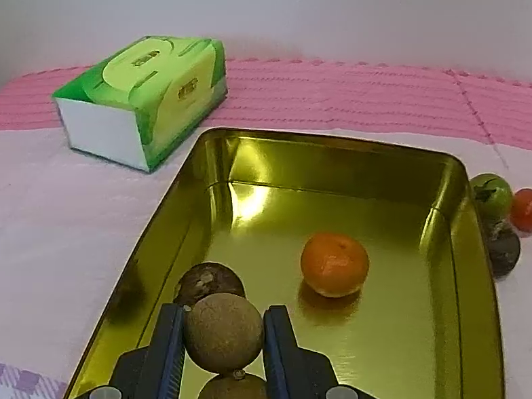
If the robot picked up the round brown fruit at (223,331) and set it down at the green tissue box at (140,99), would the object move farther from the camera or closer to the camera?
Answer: Farther
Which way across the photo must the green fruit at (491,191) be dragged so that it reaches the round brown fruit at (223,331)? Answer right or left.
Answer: Left
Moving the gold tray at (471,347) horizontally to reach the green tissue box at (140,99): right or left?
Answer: Left
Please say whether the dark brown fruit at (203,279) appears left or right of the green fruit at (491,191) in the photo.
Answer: Left
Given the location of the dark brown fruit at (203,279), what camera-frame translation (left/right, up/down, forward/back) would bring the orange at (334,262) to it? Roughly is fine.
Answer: Left 7 cm / down 1 cm / back 0 cm
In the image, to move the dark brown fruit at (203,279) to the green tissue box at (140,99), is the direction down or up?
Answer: Up
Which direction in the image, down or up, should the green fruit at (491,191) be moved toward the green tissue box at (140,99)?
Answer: Up
